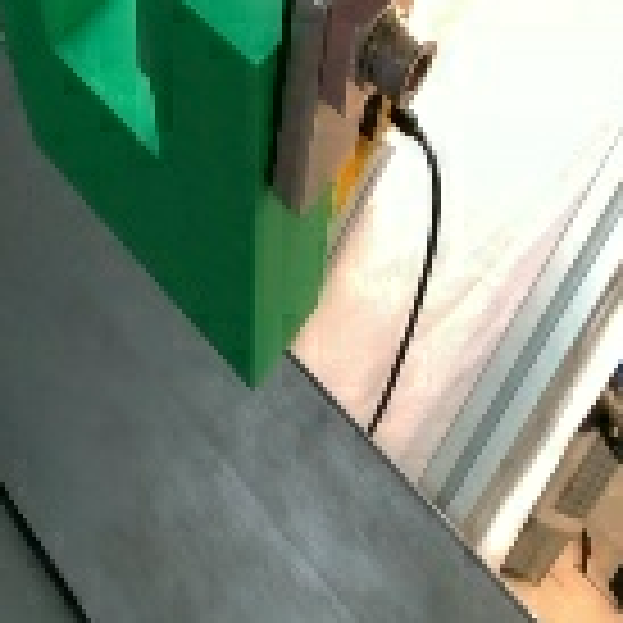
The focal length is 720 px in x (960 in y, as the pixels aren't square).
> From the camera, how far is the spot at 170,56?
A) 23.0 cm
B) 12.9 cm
B
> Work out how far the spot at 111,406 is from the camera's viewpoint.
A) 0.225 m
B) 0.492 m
B
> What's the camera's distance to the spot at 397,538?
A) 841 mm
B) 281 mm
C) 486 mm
C
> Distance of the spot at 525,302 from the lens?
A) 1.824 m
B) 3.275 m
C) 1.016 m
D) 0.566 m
D
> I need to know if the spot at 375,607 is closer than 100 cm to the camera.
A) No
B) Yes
B
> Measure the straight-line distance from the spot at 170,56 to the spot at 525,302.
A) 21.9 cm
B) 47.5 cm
B
